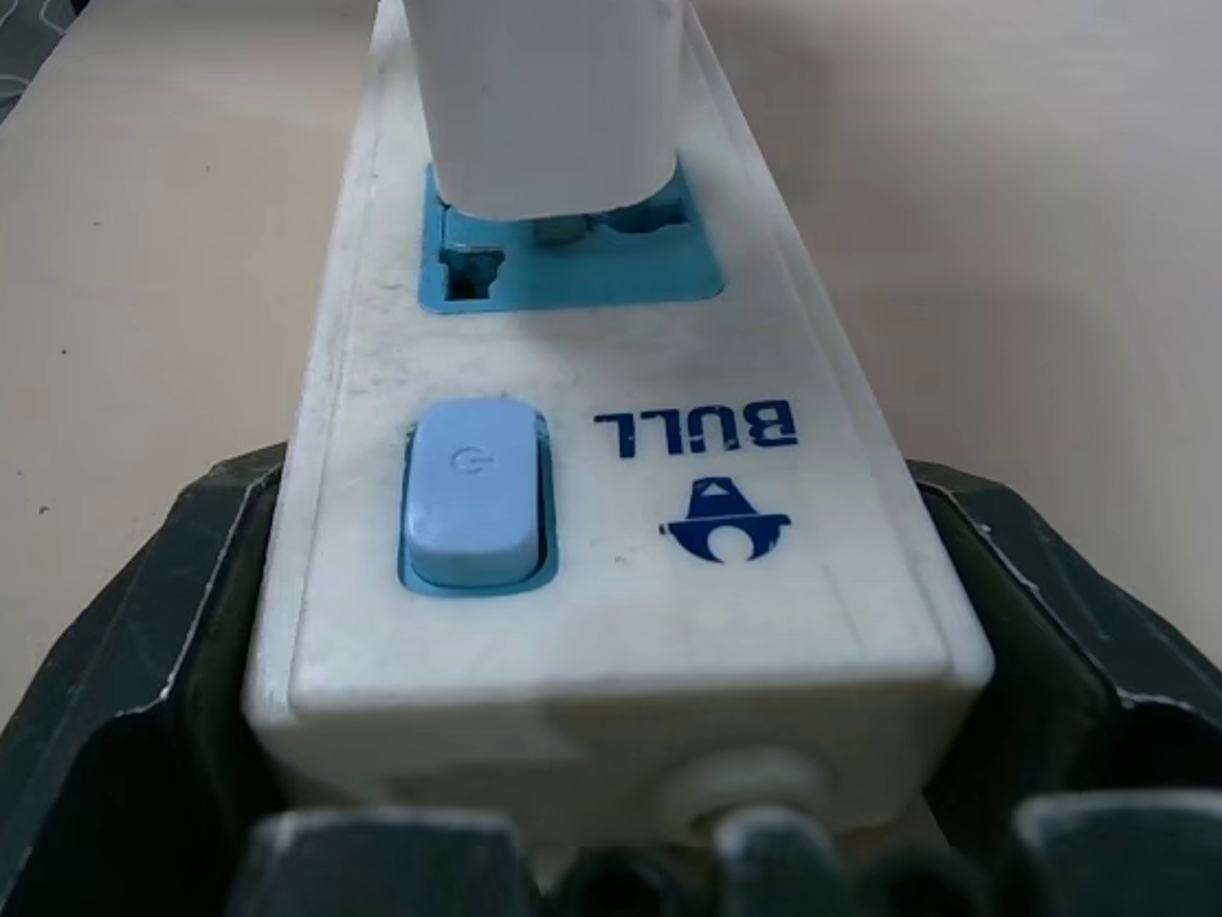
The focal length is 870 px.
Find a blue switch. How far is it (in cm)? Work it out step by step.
Location: (471, 526)
Edges: (407, 493), (539, 493)
Span in pixels = 539 - 407 = 132 px
True span ≈ 1.0 cm
Distance from the camera = focal length · true span / span in pixels = 870 · 1.0 / 132 = 6.6 cm
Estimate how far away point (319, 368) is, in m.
0.08
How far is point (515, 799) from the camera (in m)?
0.07
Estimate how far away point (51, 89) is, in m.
0.22
